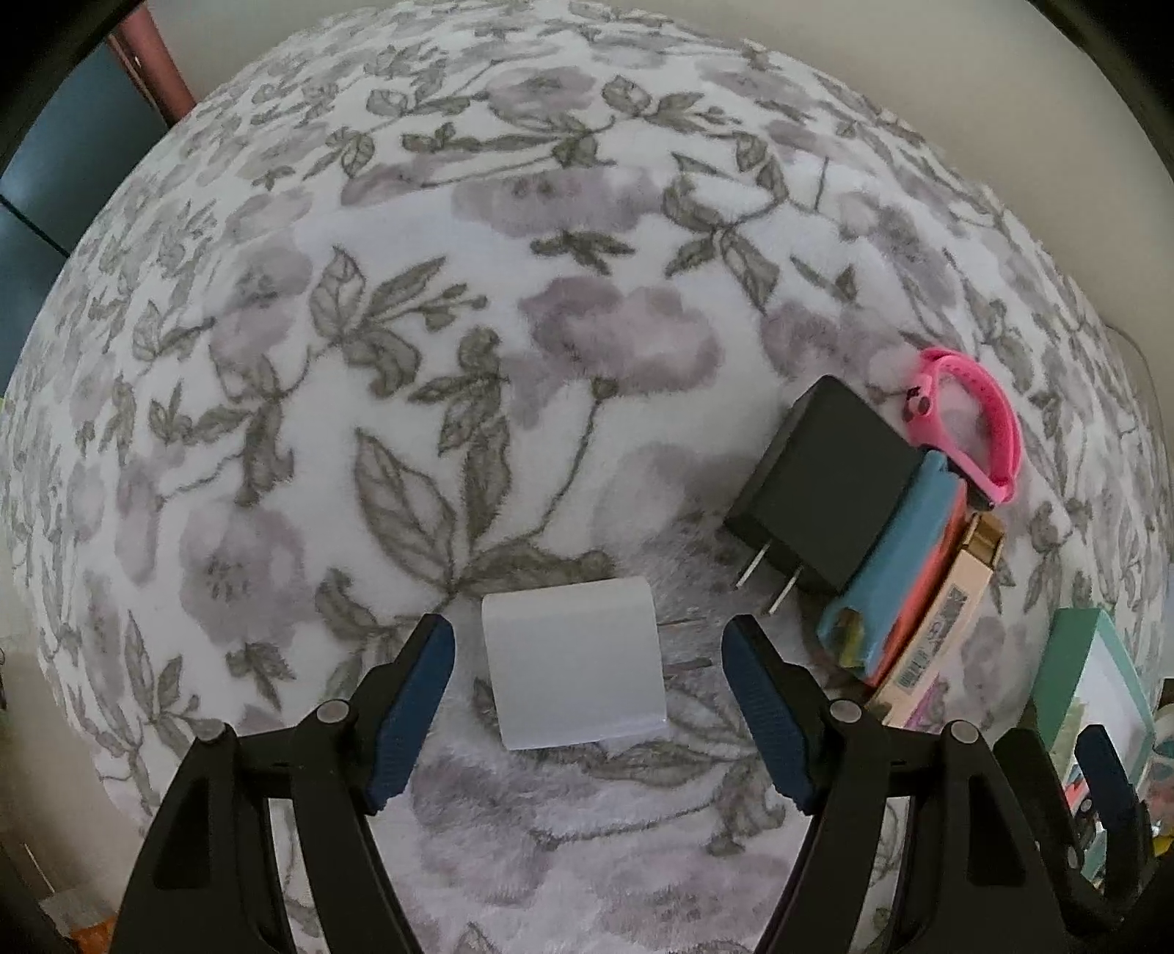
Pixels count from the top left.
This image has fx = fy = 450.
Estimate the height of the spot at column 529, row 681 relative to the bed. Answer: Its height is 2.2 cm.
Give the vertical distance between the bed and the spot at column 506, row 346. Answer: It's 0.0 cm up.
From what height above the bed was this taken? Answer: It's 13.5 cm up.
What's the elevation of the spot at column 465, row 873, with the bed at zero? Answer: Its height is 0.0 cm.
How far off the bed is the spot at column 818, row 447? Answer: Its height is 2.7 cm.
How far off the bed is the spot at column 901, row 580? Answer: It's 3.1 cm up.
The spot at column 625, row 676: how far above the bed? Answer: It's 2.2 cm up.
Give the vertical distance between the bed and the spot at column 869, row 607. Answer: It's 3.1 cm up.
